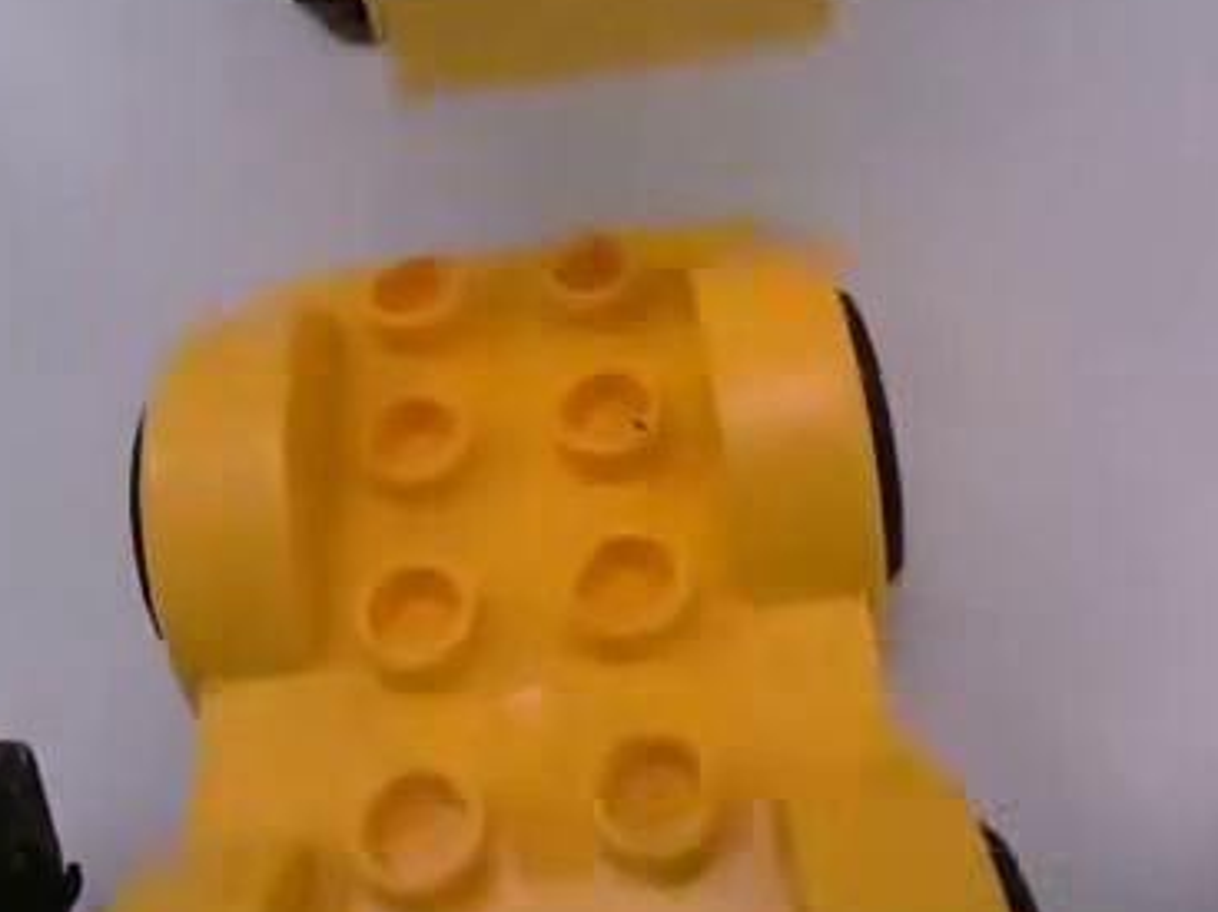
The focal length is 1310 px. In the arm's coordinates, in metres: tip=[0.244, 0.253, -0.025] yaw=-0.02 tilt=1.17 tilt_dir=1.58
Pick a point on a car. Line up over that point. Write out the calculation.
Car: at (532, 688)
Going straight down, the gripper lands at: (660, 813)
Offset right in the image ≈ -0.009 m
Offset up in the image ≈ 0.008 m
Image right, in the arm's axes = (cos(yaw), sin(yaw)) = (cos(-0.02), sin(-0.02)) = (1.000, -0.020)
Image up, in the arm's axes = (-sin(yaw), cos(yaw)) = (0.020, 1.000)
Move = offset right * image right + offset up * image up = -0.009 * (1.000, -0.020) + 0.008 * (0.020, 1.000) = (-0.009, 0.008) m
Goal = tip + move = (0.244, 0.253) + (-0.009, 0.008) = (0.235, 0.261) m
Length of the move = sqrt((-0.009)^2 + 0.008^2) = 0.012 m
Lined up already (within 0.02 m)? 0.012 < 0.02, so yes
